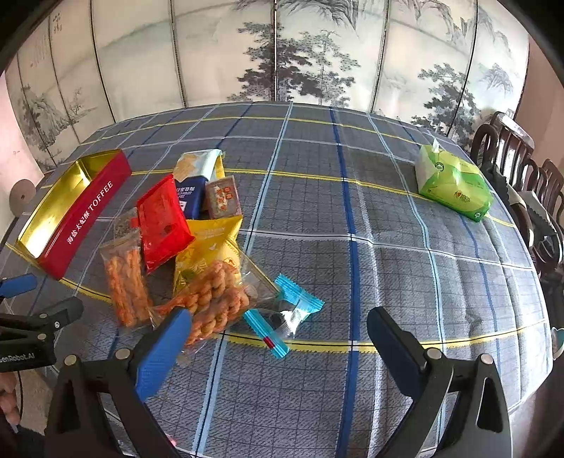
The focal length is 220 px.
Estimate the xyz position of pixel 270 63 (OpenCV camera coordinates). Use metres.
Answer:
(-0.033, -0.795, 0.710)

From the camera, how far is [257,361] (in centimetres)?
15.1

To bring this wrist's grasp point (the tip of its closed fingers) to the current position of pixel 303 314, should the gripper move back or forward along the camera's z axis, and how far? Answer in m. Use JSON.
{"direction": "forward", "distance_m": 0.029}

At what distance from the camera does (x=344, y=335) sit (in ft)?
0.528

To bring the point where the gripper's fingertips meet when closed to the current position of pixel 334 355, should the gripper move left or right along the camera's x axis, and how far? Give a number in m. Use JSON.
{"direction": "right", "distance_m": 0.044}

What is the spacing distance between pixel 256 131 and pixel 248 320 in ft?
1.170

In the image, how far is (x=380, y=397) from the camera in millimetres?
126

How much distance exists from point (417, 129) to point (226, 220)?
60.6 cm

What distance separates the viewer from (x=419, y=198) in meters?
0.270

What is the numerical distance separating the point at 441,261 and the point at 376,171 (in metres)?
0.174

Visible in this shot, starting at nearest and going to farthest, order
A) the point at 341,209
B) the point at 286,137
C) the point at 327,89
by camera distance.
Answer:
1. the point at 341,209
2. the point at 286,137
3. the point at 327,89

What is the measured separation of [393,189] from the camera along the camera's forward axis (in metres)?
0.279

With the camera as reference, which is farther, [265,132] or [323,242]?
[265,132]

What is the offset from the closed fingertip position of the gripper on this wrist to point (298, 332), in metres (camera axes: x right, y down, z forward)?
(0.015, 0.035, 0.035)

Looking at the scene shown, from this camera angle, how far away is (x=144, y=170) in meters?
0.311

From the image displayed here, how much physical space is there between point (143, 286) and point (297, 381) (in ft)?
0.506

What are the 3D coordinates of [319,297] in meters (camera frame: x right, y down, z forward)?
(0.037, 0.047, 0.183)

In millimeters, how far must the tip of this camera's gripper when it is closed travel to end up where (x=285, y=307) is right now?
30

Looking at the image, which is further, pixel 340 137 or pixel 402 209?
pixel 340 137

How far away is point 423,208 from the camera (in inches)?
10.15

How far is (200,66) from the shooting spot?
0.730 meters

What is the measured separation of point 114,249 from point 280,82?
3.202 feet

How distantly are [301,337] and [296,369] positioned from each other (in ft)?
0.089

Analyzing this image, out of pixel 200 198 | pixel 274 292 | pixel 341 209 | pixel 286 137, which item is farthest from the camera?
pixel 286 137

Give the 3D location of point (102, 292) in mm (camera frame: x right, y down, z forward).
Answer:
(-193, 54, 176)

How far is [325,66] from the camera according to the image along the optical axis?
714 millimetres

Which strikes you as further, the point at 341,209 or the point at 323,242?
the point at 341,209
